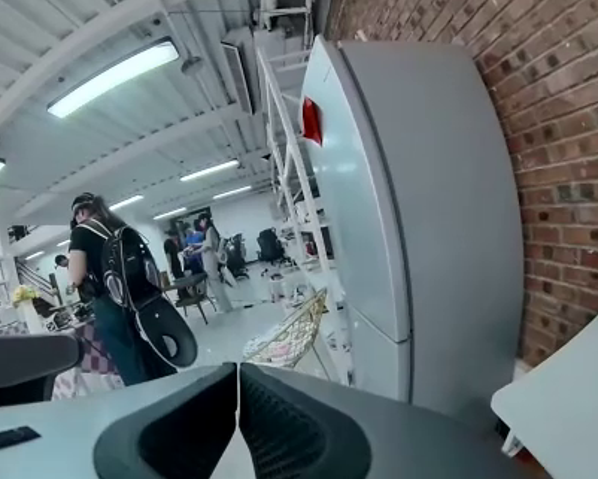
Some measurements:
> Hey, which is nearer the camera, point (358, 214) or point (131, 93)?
point (358, 214)
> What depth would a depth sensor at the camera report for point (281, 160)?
roughly 204.4 centimetres
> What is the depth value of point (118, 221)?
roughly 102.5 centimetres
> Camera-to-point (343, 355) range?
roughly 114.4 centimetres
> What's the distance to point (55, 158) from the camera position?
roughly 201.6 centimetres
